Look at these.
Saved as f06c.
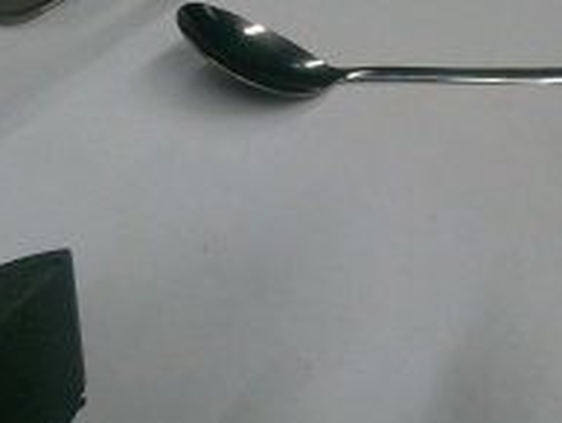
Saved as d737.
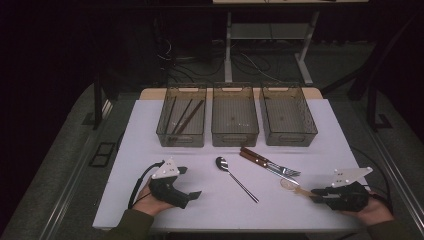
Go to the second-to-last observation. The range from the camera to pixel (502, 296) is 15.8 centimetres.
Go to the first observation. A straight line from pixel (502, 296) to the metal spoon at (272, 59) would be 9.5 centimetres long.
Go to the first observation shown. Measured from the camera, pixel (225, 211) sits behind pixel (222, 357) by 2.6 centimetres.
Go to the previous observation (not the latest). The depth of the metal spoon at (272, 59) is 19.2 centimetres.
